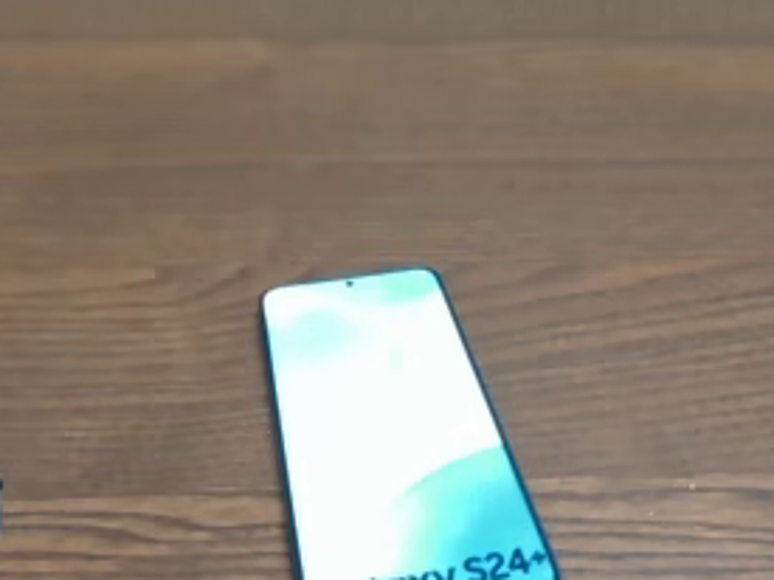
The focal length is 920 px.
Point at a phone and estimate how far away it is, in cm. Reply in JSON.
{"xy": [420, 547], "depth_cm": 27.2}
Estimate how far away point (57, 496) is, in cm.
29.6
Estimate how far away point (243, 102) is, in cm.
53.7
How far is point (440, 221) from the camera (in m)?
0.44
